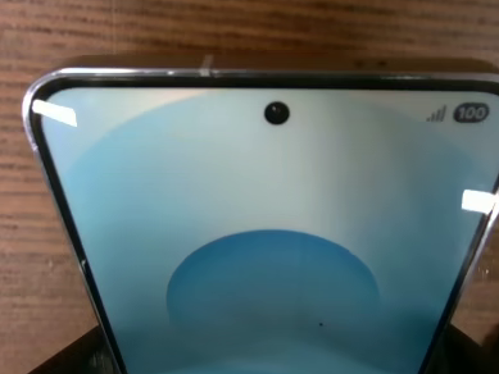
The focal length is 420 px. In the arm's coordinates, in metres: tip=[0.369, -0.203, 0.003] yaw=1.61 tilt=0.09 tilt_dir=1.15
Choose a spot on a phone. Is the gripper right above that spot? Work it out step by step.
Phone: pixel (280, 186)
Spot straight below the gripper: (263, 346)
Offset right in the image ~ 0.002 m
Offset up in the image ~ 0.046 m
Image right, in the arm's axes = (cos(yaw), sin(yaw)) = (cos(1.61), sin(1.61)) = (-0.039, 0.999)
Image up, in the arm's axes = (-sin(yaw), cos(yaw)) = (-0.999, -0.039)
Move = offset right * image right + offset up * image up = 0.002 * (-0.039, 0.999) + 0.046 * (-0.999, -0.039) = (-0.046, 0.000) m
Goal = tip + move = (0.369, -0.203) + (-0.046, 0.000) = (0.323, -0.203) m
Length of the move = sqrt((-0.046)**2 + 0.000**2) = 0.046 m
Lined up (within 0.02 m)? 0.046 >= 0.02, so no
